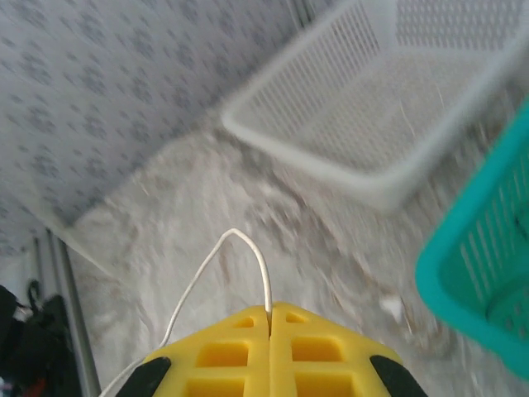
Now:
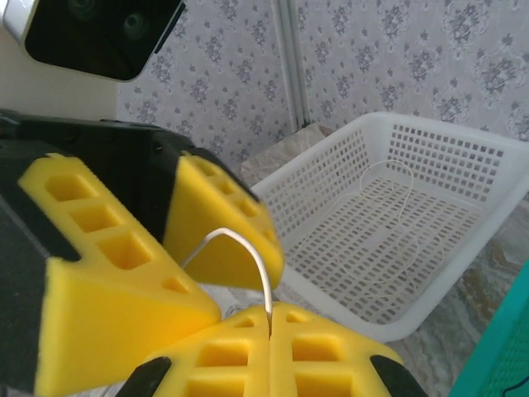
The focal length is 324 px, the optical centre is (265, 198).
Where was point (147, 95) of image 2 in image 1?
[137, 22]
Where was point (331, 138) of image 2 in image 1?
[329, 18]
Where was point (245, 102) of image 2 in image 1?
[240, 11]
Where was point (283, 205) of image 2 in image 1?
[287, 99]
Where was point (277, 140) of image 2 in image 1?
[282, 45]
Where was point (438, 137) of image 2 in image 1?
out of view
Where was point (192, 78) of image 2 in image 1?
out of view
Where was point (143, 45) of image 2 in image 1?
moved
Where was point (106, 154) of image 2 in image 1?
moved
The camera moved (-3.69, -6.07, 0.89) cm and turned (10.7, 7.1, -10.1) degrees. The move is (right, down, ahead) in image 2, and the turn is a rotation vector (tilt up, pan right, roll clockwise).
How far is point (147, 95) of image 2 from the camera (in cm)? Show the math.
Same point in image 1: (137, 22)
Lens distortion: small
Corrected for the turn = (137, 22) rotated by (-10.7, -7.1, 10.1) degrees = (129, 65)
Disparity in y = 65 - 95 = -30 px
Pixels from centre = 65 - 198 = -133 px
Depth = (focal length * move down - pixels from centre * move ahead) / disparity = (324 * (-6.07) - (-133) * 0.89) / (-30) = (-1966.68 - (-118.37)) / (-30) = -1848.31 / (-30) = 61.6 cm
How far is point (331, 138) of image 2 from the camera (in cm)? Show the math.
Same point in image 1: (329, 18)
Lens distortion: small
Corrected for the turn = (329, 18) rotated by (-10.7, -7.1, 10.1) degrees = (307, 102)
Disparity in y = 102 - 138 = -36 px
Pixels from centre = 102 - 198 = -96 px
Depth = (focal length * move down - pixels from centre * move ahead) / disparity = (324 * (-6.07) - (-96) * 0.89) / (-36) = (-1966.68 - (-85.44)) / (-36) = -1881.24 / (-36) = 52.3 cm
